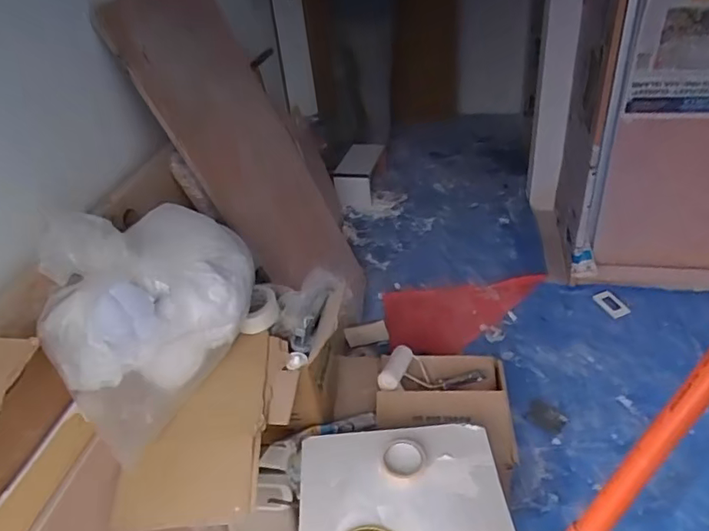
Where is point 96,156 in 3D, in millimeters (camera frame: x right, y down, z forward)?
(-675, -286, 1433)

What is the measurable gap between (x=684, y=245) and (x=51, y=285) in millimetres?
1990

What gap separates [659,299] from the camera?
207.8cm

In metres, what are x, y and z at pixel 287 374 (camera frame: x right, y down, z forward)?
(-0.149, 0.244, 1.221)

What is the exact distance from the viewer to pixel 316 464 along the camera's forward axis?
1.188 meters

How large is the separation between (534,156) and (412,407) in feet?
5.909

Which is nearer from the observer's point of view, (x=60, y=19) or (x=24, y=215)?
(x=60, y=19)

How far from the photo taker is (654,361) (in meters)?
1.860

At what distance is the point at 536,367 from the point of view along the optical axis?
187.1cm

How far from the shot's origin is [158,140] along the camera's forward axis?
60.13 inches

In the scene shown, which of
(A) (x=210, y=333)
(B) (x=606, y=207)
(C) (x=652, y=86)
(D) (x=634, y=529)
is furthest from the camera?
(B) (x=606, y=207)

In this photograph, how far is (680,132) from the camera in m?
1.768

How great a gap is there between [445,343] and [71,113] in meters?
1.444

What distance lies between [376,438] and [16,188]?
1090 mm

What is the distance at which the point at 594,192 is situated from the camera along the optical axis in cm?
188.7

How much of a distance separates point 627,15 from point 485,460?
138.3 centimetres

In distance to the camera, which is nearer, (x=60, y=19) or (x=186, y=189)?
(x=60, y=19)

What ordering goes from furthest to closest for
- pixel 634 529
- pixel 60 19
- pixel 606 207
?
pixel 606 207
pixel 634 529
pixel 60 19

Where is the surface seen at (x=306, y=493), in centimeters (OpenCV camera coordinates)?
(-10.1, 47.7, 114.5)

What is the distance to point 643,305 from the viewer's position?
6.772 feet

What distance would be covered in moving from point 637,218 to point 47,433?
191.1cm

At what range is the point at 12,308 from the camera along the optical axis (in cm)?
104.3

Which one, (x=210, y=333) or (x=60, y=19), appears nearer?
(x=210, y=333)
